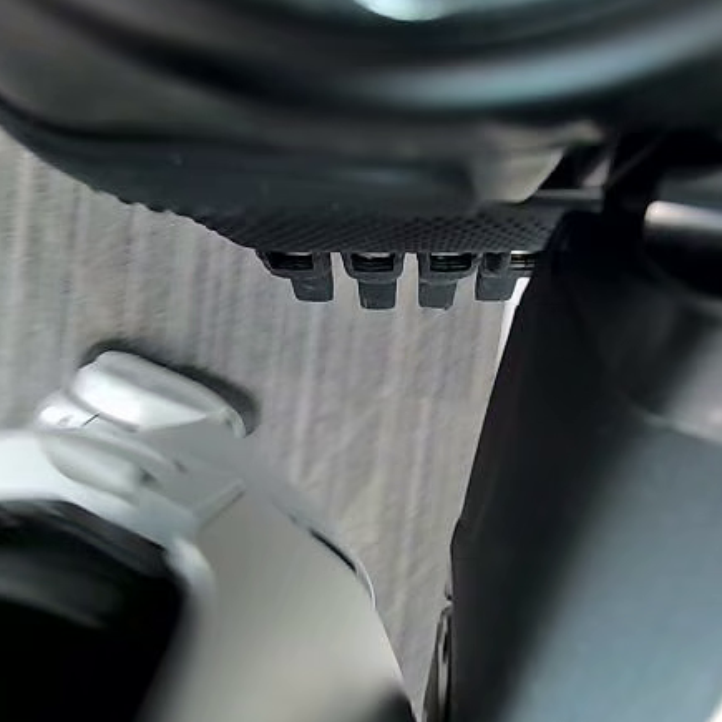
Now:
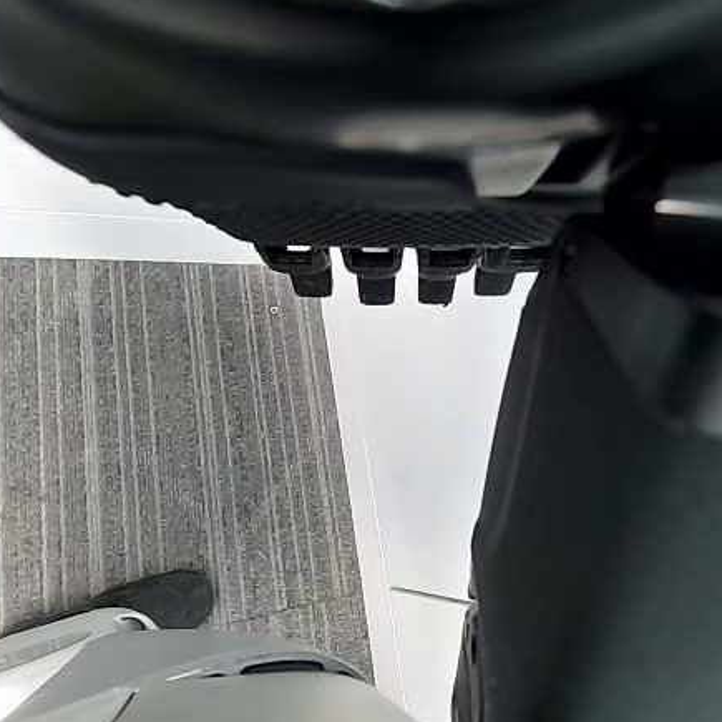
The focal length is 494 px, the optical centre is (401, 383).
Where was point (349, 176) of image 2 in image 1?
on the gripper
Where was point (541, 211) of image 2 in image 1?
on the gripper
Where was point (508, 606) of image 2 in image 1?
on the gripper
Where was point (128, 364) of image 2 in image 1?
hidden
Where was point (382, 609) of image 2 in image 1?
hidden
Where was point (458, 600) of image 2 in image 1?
hidden
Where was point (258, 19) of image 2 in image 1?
on the gripper
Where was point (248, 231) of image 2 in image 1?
on the gripper
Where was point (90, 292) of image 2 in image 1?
hidden
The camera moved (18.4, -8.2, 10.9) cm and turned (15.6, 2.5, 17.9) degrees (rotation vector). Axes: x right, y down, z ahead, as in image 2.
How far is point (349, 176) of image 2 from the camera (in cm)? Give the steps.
In image 1: it moves with the camera, so can't triangulate
Depth ≈ 5.5 cm
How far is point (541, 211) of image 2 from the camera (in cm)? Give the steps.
In image 1: it moves with the camera, so can't triangulate
Depth ≈ 6.0 cm
